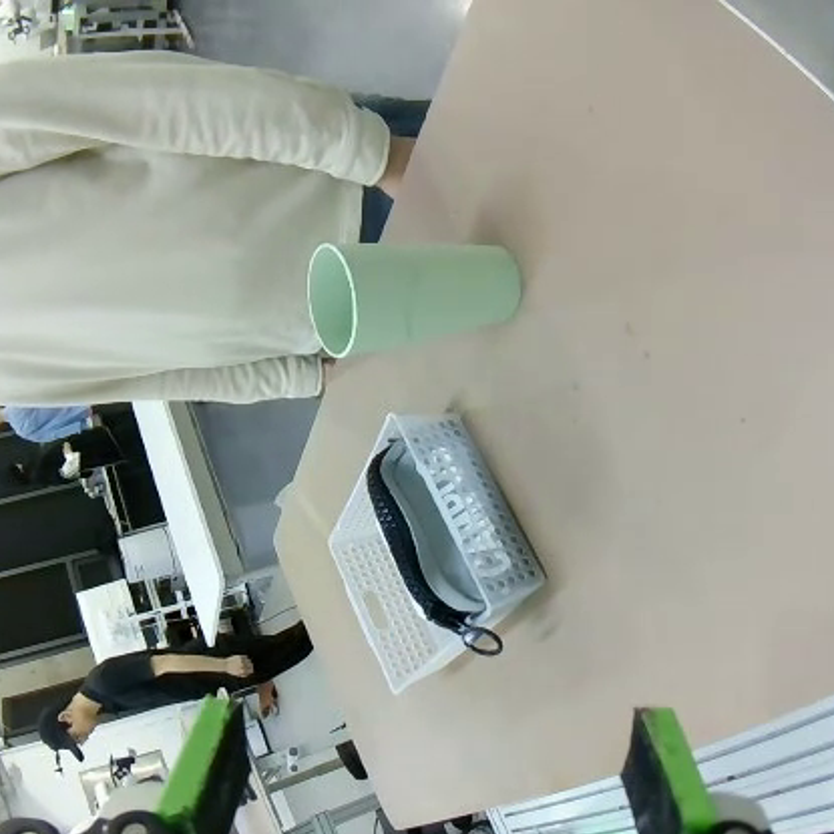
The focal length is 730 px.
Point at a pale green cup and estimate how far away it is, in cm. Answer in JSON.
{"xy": [378, 296], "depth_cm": 47.1}
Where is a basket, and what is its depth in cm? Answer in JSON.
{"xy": [463, 503], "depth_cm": 59.9}
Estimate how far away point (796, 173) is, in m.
0.333
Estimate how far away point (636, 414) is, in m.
0.484
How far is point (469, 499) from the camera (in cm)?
60.0
